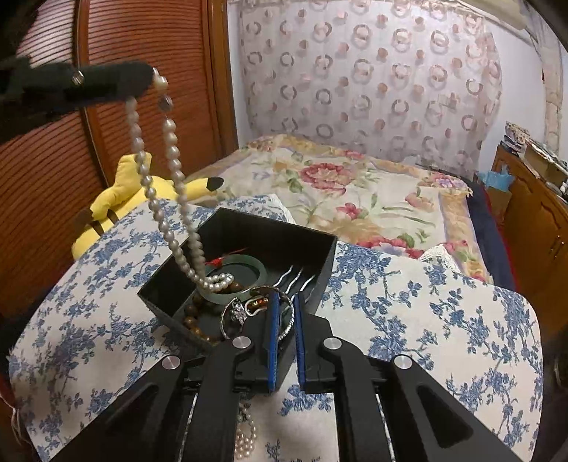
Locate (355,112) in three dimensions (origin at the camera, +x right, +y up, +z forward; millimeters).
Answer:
(599, 1008, 1674)

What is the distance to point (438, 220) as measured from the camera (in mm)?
747

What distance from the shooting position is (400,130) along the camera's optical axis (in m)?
1.60

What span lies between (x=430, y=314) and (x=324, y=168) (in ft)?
3.31

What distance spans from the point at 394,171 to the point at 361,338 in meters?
1.11

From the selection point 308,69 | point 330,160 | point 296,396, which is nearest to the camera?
point 296,396

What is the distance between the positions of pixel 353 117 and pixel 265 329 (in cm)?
200.1

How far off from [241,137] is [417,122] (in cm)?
168.2

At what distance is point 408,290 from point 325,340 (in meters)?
0.18

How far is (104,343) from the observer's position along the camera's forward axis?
0.549 feet

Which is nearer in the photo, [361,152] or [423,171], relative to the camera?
[423,171]

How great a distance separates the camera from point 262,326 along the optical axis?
3.56 inches

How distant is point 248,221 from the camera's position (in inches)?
8.98

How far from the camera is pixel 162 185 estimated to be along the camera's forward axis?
2.039 feet

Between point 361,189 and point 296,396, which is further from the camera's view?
point 361,189

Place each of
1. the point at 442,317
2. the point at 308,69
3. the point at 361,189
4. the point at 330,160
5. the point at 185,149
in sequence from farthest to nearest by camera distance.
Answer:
the point at 308,69, the point at 330,160, the point at 185,149, the point at 361,189, the point at 442,317

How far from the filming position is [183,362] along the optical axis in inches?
2.50

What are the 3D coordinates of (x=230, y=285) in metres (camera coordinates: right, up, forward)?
(-0.052, -0.052, 0.213)

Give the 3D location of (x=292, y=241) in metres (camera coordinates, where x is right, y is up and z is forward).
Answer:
(0.008, -0.010, 0.215)

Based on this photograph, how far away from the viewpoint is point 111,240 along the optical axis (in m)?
0.30

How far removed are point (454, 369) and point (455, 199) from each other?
3.360 feet

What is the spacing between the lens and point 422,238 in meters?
0.67

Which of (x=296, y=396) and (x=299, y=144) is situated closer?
(x=296, y=396)
